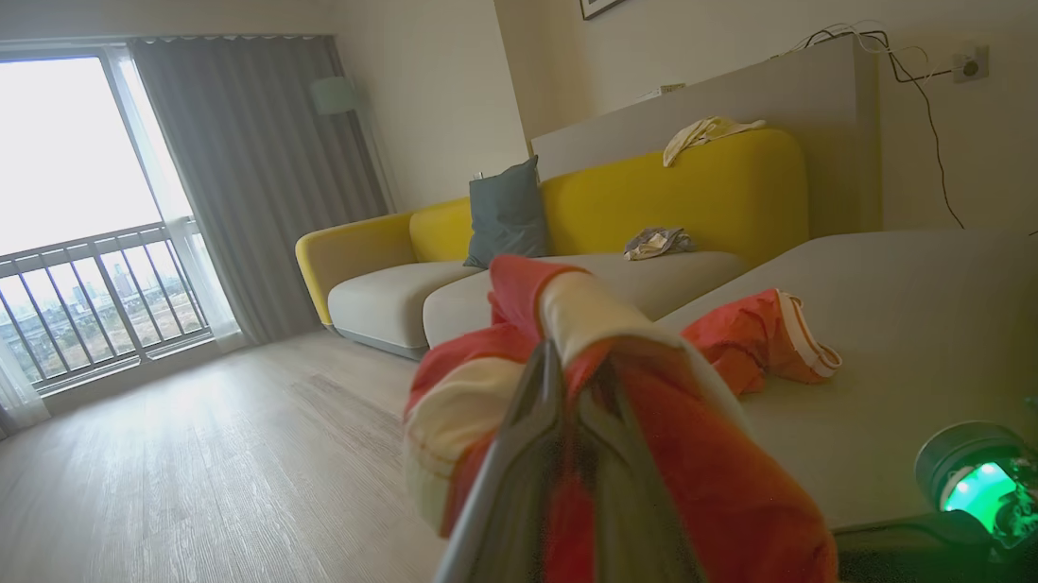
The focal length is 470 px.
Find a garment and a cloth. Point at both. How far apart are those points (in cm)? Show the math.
Garment: pixel (658, 242), depth: about 134.5 cm
Cloth: pixel (704, 130), depth: about 145.4 cm
Gap across the image: about 40.0 cm
Depth gap = 145.4 - 134.5 = 10.9 cm
Total distance = sqrt(gap across the image^2 + depth gap^2) = sqrt(40.0^2 + 10.9^2) = 41.5 cm
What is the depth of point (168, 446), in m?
1.684
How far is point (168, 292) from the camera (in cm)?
270.0
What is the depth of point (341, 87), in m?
3.049
